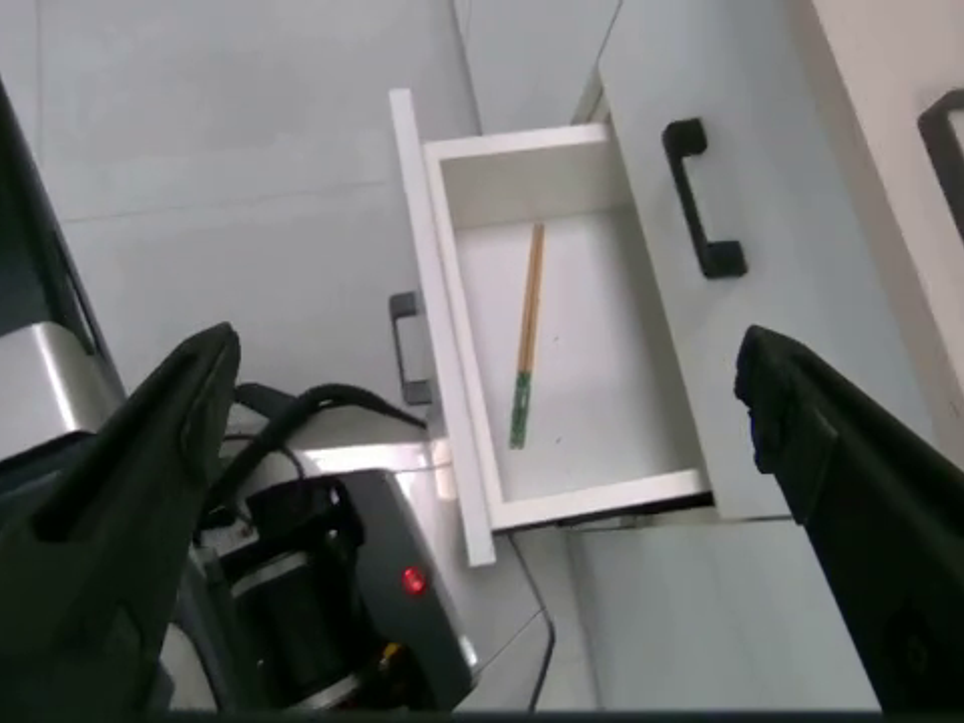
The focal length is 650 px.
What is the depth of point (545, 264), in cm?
66.7
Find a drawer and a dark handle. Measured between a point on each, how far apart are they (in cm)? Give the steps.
Drawer: at (607, 458), depth ≈ 61.9 cm
Dark handle: at (719, 254), depth ≈ 36.8 cm
Offset across the image ≈ 15.3 cm
Depth offset = 61.9 - 36.8 = 25.1 cm
Total distance = sqrt(offset across the image^2 + depth offset^2) = sqrt(15.3^2 + 25.1^2) = 29.4 cm
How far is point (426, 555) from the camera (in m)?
0.717
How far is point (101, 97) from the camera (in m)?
1.126
